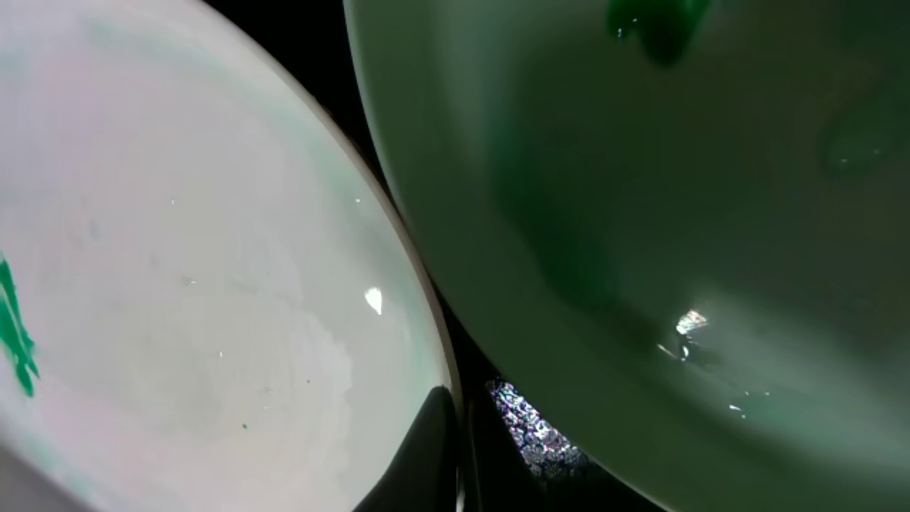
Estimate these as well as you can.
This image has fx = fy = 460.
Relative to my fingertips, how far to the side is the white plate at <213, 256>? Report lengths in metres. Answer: 0.055 left
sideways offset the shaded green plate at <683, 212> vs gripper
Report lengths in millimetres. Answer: 40 right
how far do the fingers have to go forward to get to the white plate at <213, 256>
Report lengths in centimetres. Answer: 2.5
